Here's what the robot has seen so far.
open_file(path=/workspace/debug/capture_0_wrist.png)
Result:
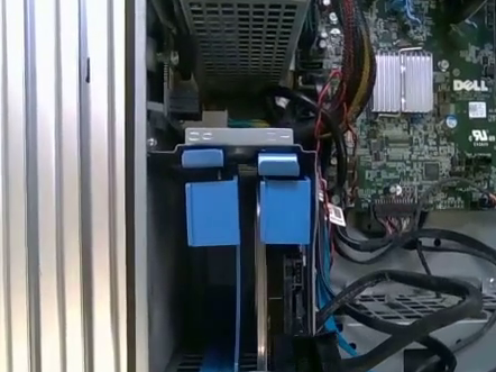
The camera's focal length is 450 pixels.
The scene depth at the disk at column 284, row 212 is 18.1 cm.
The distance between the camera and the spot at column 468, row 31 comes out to 32.8 cm.
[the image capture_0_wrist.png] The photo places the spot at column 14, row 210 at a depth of 32.6 cm.
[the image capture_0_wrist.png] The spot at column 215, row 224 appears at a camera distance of 18.1 cm.
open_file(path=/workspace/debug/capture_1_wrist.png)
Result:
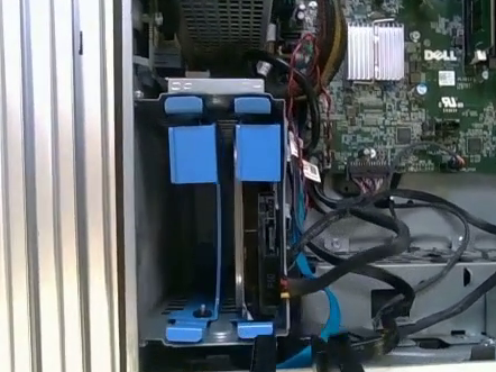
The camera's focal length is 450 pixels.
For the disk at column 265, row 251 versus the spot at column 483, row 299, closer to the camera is the disk at column 265, row 251.
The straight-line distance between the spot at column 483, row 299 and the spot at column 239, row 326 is 15.9 cm.
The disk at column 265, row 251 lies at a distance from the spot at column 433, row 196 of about 20.1 cm.
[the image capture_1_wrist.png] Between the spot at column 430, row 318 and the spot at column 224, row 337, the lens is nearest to the spot at column 224, row 337.
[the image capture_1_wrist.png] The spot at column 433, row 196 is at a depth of 35.1 cm.
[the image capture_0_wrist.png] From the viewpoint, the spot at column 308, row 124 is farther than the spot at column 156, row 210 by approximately 7.4 cm.
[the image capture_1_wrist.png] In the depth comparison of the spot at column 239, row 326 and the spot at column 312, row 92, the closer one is the spot at column 239, row 326.
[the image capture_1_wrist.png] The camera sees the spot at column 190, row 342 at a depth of 20.0 cm.
